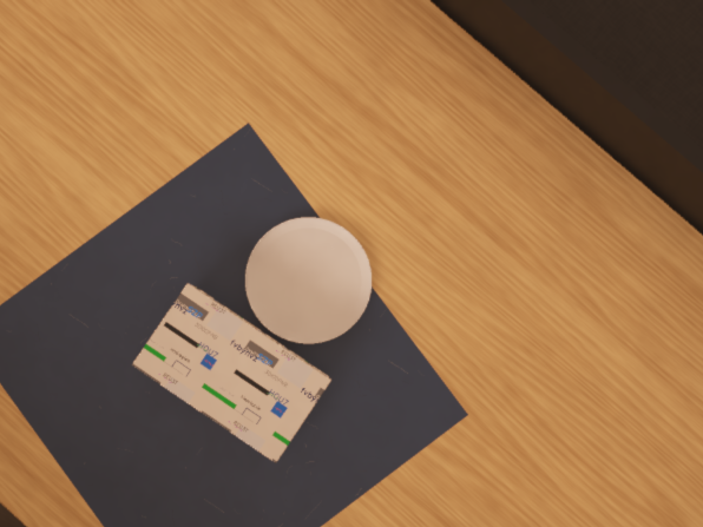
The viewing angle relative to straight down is 6°.
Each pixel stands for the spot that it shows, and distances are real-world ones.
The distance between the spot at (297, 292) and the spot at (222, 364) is 143 mm.
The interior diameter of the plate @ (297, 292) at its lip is 152 mm.
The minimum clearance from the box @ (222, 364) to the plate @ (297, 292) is 6 mm.
